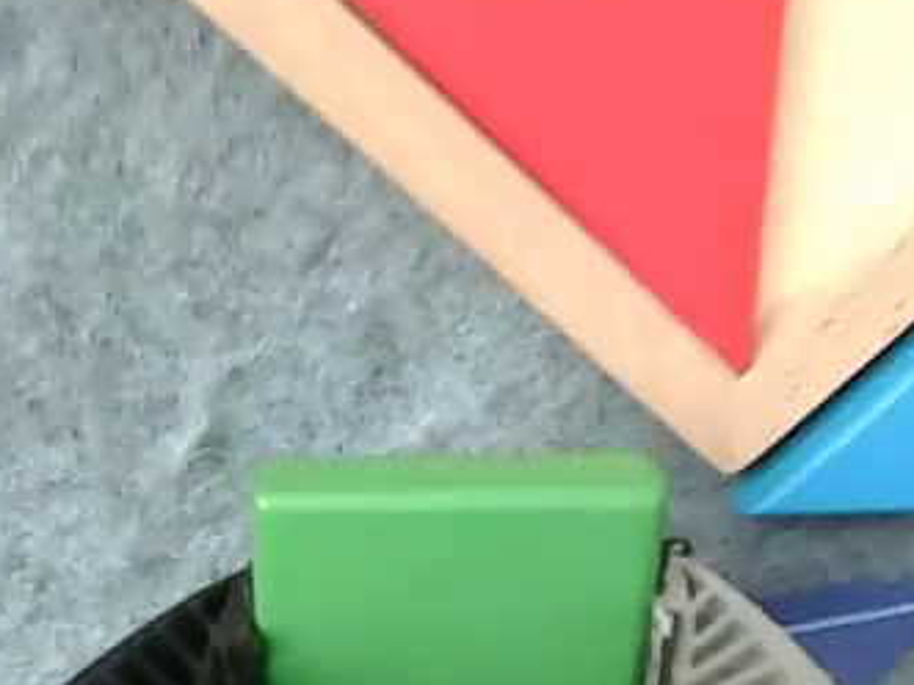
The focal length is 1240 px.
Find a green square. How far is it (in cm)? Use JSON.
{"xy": [454, 606], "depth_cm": 11.8}
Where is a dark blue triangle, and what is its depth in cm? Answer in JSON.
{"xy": [857, 625], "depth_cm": 15.9}
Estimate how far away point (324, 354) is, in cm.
15.5
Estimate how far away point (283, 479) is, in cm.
11.8
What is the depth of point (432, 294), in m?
0.152
